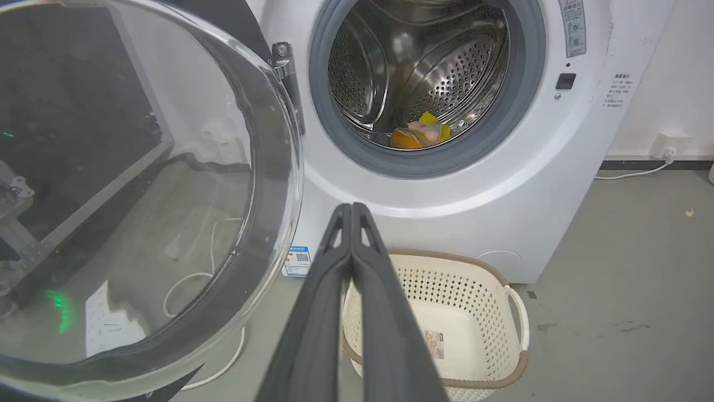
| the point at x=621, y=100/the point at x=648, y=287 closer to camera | The point at x=621, y=100 |
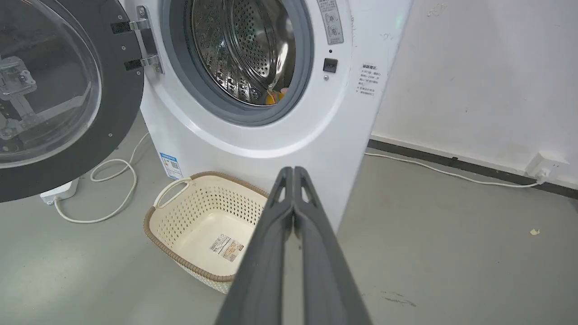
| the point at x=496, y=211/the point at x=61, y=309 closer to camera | The point at x=61, y=309 |
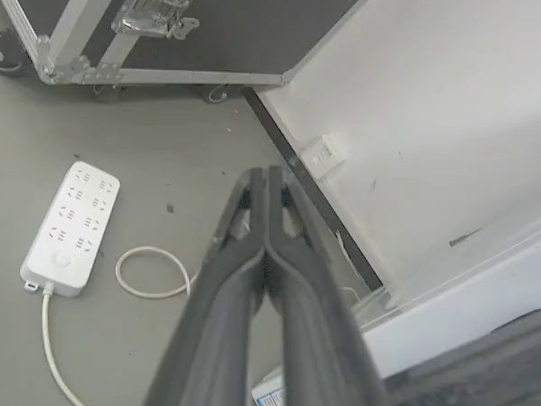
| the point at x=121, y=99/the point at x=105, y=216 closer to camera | The point at x=105, y=216 |
